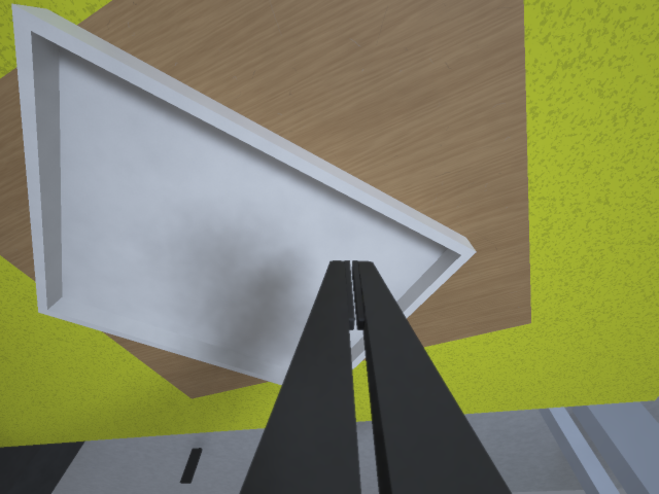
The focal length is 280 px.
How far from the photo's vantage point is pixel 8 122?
0.187 meters

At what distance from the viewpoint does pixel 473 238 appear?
231 millimetres

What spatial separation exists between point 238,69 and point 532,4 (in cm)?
16.5

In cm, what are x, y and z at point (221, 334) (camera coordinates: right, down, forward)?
(-11.7, 9.6, 30.4)

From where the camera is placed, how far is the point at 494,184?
0.671ft

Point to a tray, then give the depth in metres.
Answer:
(193,211), 0.219 metres

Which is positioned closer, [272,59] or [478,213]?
[272,59]

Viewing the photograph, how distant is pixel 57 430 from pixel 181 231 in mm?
510

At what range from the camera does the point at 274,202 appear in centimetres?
21.3

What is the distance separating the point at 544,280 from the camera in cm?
25.6

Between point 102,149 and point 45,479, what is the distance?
217.7 cm

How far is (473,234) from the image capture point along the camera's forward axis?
0.750ft

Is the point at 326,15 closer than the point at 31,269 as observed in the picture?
Yes

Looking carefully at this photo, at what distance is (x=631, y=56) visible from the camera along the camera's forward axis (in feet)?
0.525

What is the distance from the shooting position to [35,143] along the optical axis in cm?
17.4

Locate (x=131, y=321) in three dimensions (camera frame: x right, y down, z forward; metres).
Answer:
(-0.206, 0.077, 0.291)

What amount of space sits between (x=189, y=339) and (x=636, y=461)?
2801 mm
